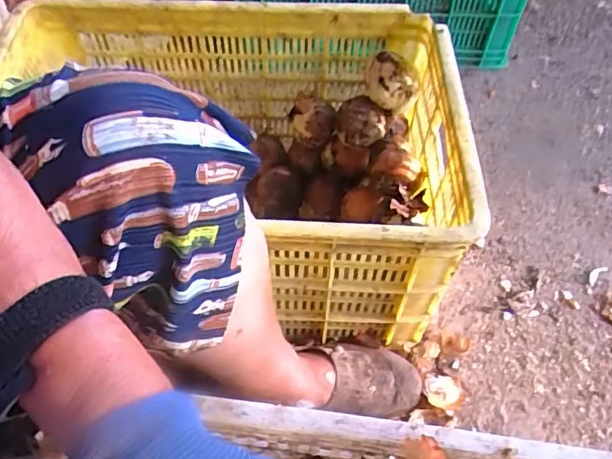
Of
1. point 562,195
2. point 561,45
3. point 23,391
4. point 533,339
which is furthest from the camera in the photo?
point 561,45

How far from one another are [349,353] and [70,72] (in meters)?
0.46

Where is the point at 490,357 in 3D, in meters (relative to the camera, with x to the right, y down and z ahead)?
(0.239, 0.166, 0.690)

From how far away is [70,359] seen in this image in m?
0.21

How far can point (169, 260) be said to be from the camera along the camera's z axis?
1.081ft

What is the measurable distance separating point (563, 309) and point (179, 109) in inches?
24.67

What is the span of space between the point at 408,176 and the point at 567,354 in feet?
1.04

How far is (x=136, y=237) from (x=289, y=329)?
1.262 ft

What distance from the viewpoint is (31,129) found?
280 mm

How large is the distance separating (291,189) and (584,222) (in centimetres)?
44.9

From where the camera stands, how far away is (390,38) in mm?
680

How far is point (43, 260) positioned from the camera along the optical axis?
0.753 feet

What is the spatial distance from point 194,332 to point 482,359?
17.35 inches

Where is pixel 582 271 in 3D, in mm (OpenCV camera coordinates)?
(394, 60, 761)

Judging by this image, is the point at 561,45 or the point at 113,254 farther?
the point at 561,45

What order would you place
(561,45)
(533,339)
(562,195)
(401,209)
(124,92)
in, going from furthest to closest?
(561,45) > (562,195) > (533,339) > (401,209) > (124,92)

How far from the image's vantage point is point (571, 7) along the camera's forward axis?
1068 mm

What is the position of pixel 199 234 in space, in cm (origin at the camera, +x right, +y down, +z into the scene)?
(-6.7, 0.3, 33.6)

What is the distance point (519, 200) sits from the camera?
82.2cm

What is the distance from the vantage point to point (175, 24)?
653 millimetres

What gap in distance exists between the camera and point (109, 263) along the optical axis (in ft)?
0.95

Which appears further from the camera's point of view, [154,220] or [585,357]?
[585,357]
